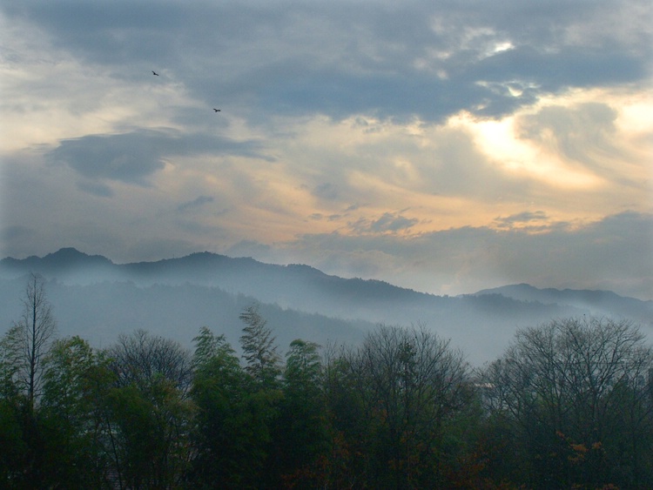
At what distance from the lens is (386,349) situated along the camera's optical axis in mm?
31703

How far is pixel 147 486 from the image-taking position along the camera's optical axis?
70.2 ft

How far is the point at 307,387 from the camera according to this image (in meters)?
27.7

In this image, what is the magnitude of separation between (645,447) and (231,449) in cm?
1957

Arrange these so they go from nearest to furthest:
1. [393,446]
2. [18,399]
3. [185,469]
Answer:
[18,399], [185,469], [393,446]

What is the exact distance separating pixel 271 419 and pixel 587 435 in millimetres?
15087

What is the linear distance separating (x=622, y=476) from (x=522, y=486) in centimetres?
436

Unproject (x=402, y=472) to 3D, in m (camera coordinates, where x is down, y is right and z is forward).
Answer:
(10.87, 3.65, 27.52)

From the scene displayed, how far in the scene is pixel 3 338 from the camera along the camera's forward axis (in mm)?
23250

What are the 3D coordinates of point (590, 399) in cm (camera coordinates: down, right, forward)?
(815, 1397, 3039)

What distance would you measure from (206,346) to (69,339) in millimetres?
6703

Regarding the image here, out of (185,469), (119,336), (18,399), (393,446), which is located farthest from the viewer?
(119,336)

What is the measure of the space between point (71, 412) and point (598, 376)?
24430mm

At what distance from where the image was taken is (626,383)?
2939 centimetres

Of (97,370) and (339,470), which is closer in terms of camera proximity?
(97,370)

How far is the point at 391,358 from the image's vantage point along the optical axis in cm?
3008

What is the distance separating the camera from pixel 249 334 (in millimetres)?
29922

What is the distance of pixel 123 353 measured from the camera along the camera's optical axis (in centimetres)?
4859

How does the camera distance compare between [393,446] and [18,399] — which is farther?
[393,446]

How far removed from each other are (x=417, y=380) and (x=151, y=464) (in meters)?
14.4

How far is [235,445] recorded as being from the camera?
24.2 metres

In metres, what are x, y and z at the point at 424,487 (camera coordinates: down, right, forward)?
(11.68, 4.71, 27.64)

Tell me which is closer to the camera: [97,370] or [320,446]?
[97,370]
